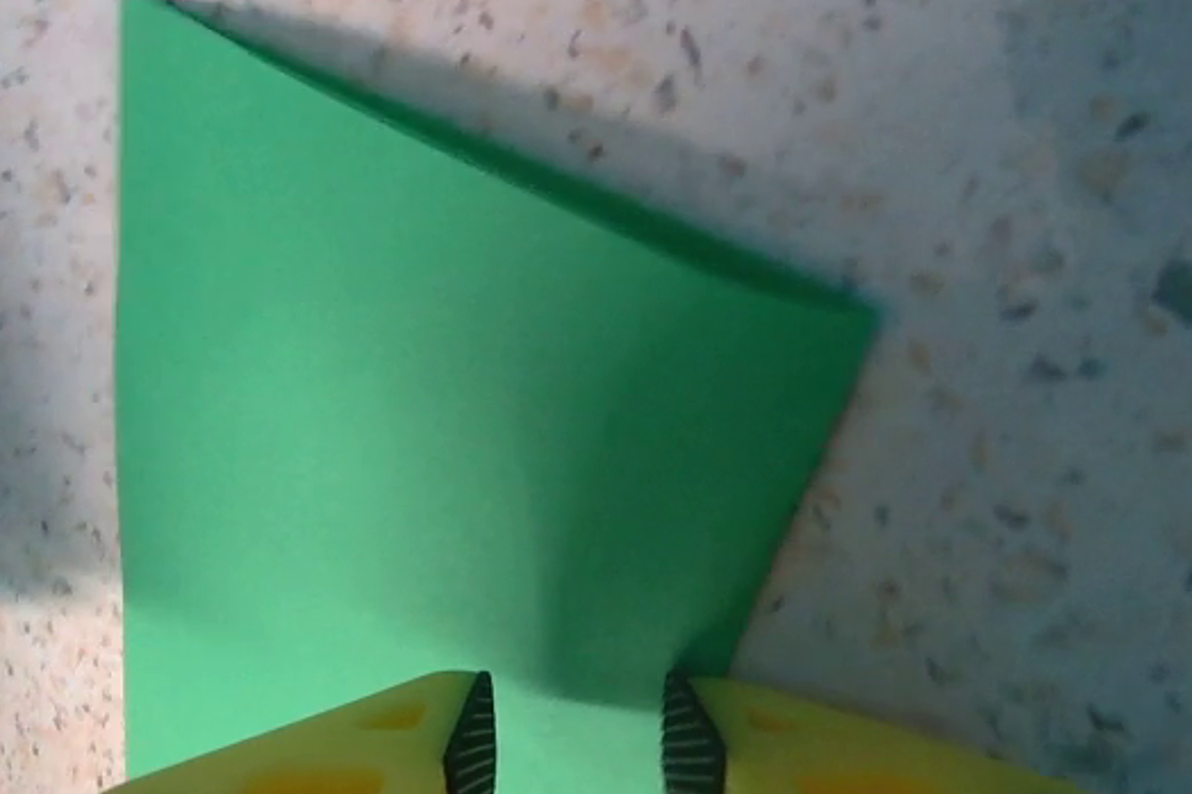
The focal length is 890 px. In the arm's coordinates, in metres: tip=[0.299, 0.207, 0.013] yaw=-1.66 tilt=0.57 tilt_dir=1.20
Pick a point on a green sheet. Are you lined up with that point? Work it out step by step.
Green sheet: at (458, 410)
Going straight down, the gripper lands at: (604, 692)
Offset right in the picture ≈ -0.018 m
Offset up in the picture ≈ 0.030 m
Picture right, in the arm's axes = (cos(yaw), sin(yaw)) = (cos(-1.66), sin(-1.66)) = (-0.089, -0.996)
Picture up, in the arm's axes = (-sin(yaw), cos(yaw)) = (0.996, -0.089)
Move = offset right · picture right + offset up · picture up = -0.018 · (-0.089, -0.996) + 0.030 · (0.996, -0.089) = (0.031, 0.015) m
New position = tip + move = (0.299, 0.207) + (0.031, 0.015) = (0.330, 0.222) m
Distance to move = √(0.031² + 0.015²) = 0.034 m
Lined up (within 0.02 m)? 0.034 ≥ 0.02, so no
